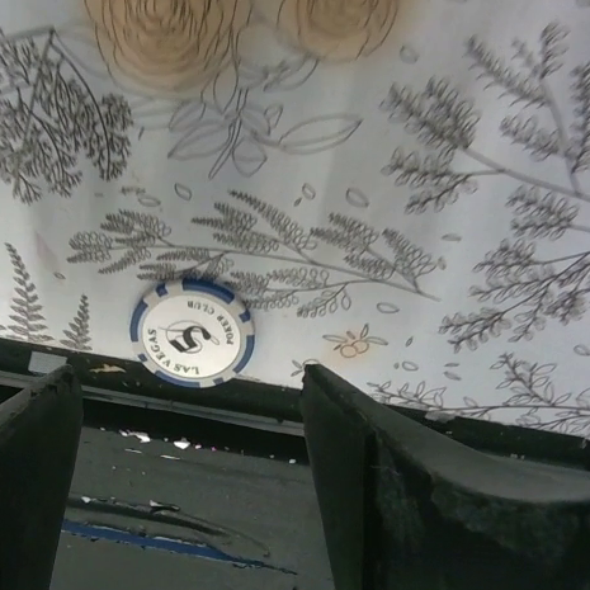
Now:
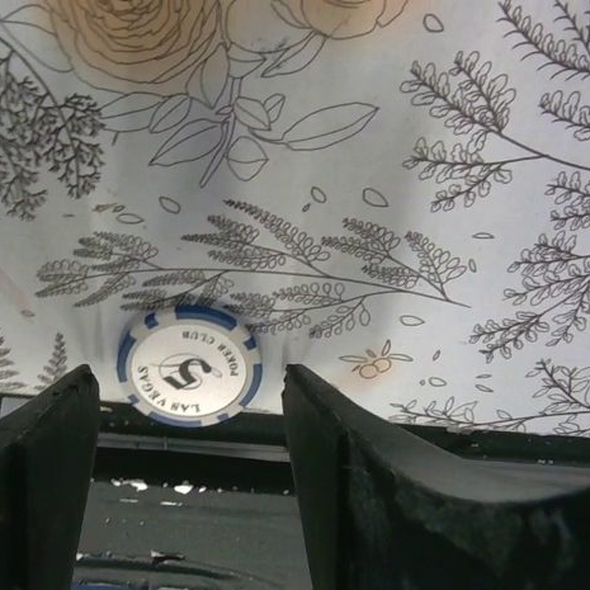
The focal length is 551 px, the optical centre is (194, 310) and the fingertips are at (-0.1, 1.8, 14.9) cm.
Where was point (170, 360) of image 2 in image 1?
[176, 326]
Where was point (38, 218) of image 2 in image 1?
[74, 196]
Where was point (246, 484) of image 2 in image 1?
[237, 446]
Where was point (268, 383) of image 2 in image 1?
[259, 354]
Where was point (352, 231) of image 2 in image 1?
[336, 225]
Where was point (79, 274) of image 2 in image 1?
[104, 245]
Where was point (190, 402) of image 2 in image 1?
[191, 365]
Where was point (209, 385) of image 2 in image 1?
[208, 350]
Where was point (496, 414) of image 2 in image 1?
[463, 401]
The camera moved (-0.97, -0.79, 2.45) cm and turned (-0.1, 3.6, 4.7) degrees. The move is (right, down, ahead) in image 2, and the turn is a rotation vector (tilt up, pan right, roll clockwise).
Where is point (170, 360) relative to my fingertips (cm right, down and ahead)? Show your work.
Match in image 1: (176, 326)
Lens distortion: small
Corrected for the turn = (176, 326) rotated by (0.1, -3.6, -4.7) degrees = (143, 328)
Parallax in y = 328 − 360 = -32 px
Pixels from centre = 328 − 310 = 18 px
Depth = (focal length × move down − pixels from centre × move ahead) ÷ parallax = (551 × (-0.79) − 18 × 2.45) ÷ (-32) = (-435.29 − 44.1) ÷ (-32) = -479.39 ÷ (-32) = 15.0 cm
Right of the camera = (x − centre x) × depth ÷ focal length = (170 − 194) × 15.0 ÷ 551 = -0.7 cm
Down from the camera = (y − centre y) × depth ÷ focal length = (360 − 310) × 15.0 ÷ 551 = 1.4 cm
Offset = (right, down, depth) − fingertips = (-0.7, 1.4, 15.0) − (-0.1, 1.8, 14.9) = (-0.6, -0.4, 0.1) cm
Is that point where the fingertips would close? yes
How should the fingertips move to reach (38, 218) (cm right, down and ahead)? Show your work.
Match in image 1: (74, 196)
Lens distortion: small
Corrected for the turn = (74, 196) rotated by (0.1, -3.6, -4.7) degrees = (28, 205)
Parallax in y = 205 − 218 = -13 px
Pixels from centre = 205 − 310 = -105 px
Depth = (focal length × move down − pixels from centre × move ahead) ÷ parallax = (551 × (-0.79) − (-105) × 2.45) ÷ (-13) = (-435.29 − (-257.25)) ÷ (-13) = -178.04 ÷ (-13) = 13.7 cm
Right of the camera = (x − centre x) × depth ÷ focal length = (38 − 194) × 13.7 ÷ 551 = -3.9 cm
Down from the camera = (y − centre y) × depth ÷ focal length = (218 − 310) × 13.7 ÷ 551 = -2.3 cm
Offset = (right, down, depth) − fingertips = (-3.9, -2.3, 13.7) − (-0.1, 1.8, 14.9) = (-3.8, -4.1, -1.2) cm
Is that point where the fingertips would close? no
